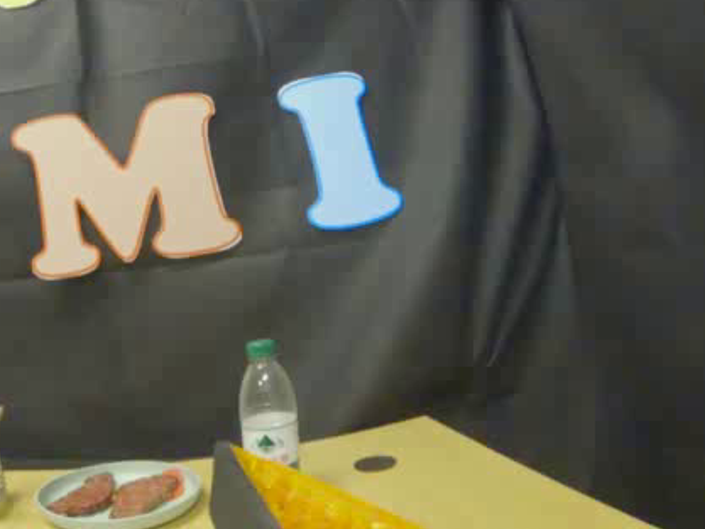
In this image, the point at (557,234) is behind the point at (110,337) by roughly 171 millimetres.
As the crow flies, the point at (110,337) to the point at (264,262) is 319 millimetres.
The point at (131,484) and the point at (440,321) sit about 617 millimetres from each other.
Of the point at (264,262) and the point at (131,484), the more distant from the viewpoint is the point at (264,262).
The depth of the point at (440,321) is 1022 millimetres.
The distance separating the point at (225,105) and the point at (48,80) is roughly 368 millimetres.
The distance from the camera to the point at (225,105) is 1001 millimetres.
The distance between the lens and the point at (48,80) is 922 millimetres.
